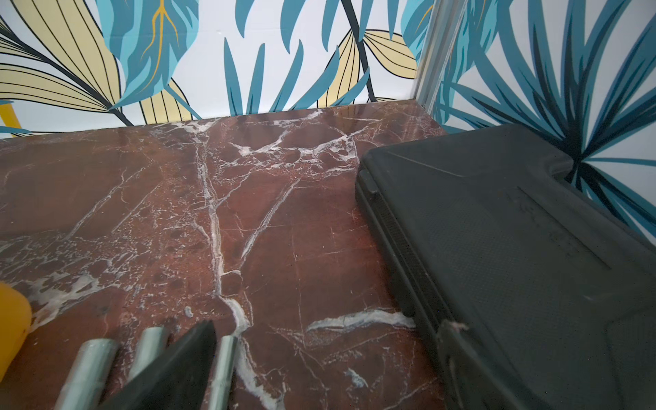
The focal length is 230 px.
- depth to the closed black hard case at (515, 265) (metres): 0.142
